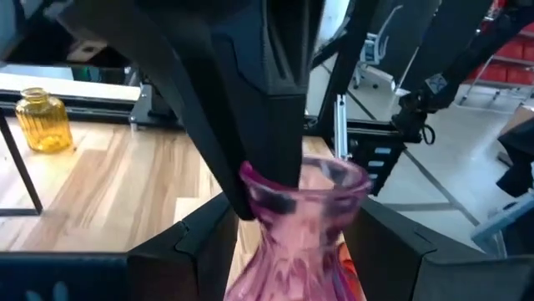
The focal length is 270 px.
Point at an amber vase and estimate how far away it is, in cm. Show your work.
Position in the image: (42, 114)
Edges: (34, 88), (52, 152)
Size in pixels = sqrt((52 - 34)^2 + (152 - 88)^2) = 66 px
Physical size ≈ 10.4 cm
Distance from the camera = focal length * physical size / size in pixels = 270 * 10.4 / 66 = 42.5 cm
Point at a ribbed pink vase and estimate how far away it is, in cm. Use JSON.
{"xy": [294, 271], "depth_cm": 7.8}
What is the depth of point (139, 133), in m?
0.537
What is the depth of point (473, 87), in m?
4.243
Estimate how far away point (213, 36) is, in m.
0.068
